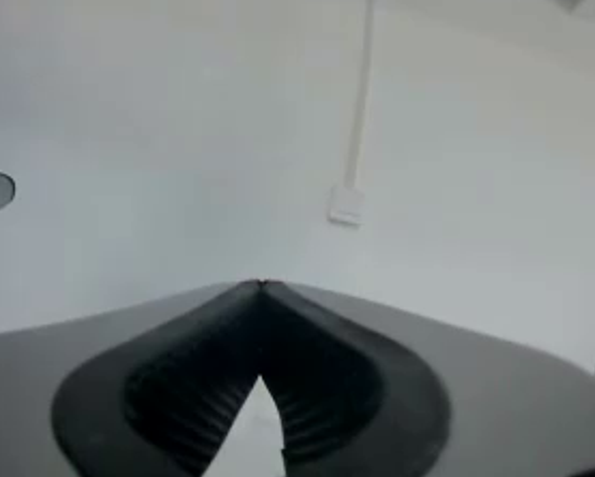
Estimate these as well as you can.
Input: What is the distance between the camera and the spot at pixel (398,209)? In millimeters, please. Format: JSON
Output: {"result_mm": 899}
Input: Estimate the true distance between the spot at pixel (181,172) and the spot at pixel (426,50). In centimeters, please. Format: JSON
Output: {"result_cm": 89.2}
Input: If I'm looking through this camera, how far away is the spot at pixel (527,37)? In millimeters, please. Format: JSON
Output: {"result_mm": 993}
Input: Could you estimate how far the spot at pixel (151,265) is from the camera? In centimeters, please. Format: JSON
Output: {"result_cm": 82.3}
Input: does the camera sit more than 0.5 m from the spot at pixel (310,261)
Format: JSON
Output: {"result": true}
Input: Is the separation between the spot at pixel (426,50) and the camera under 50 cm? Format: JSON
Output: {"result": false}
